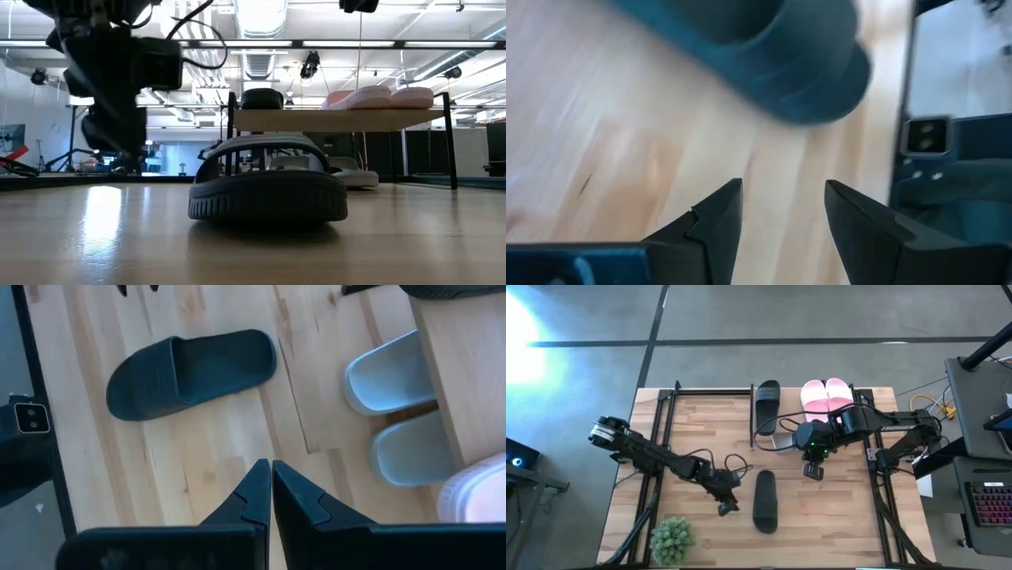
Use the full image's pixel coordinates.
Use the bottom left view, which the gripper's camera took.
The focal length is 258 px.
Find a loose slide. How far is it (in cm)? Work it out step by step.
Position in the image: (190, 370)
Opposite edges: (105, 397), (272, 342)
Apparent size = √((272 - 105)² + (397 - 342)²) = 176 px
Actual size ≈ 23.9 cm
Depth = focal length · actual size / apparent size = 258 · 23.9 / 176 = 35.0 cm
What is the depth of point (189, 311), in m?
0.37
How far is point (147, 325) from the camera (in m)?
0.38
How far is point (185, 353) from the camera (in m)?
0.34
